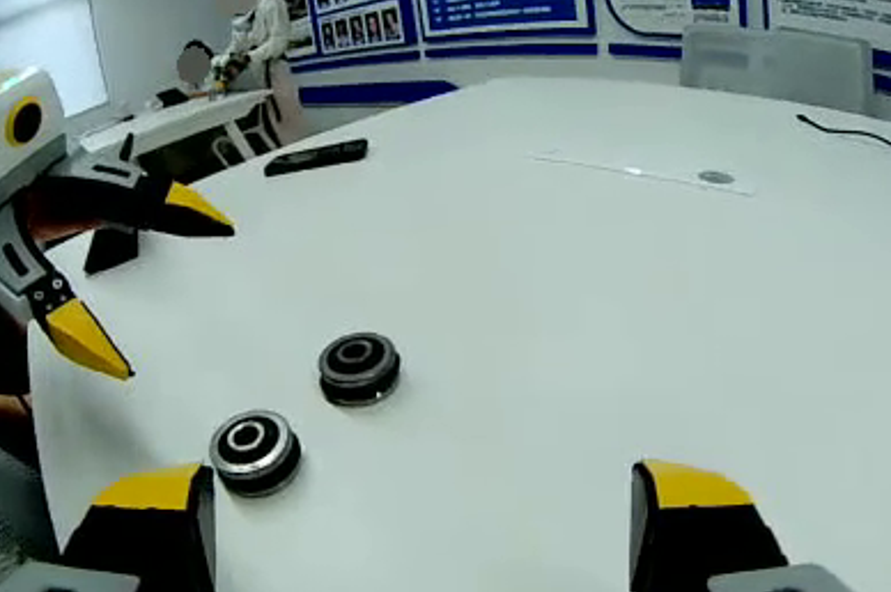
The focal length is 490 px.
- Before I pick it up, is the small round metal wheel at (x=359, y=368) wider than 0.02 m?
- Yes.
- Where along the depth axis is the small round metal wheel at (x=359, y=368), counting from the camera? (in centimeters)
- 24.1 cm.
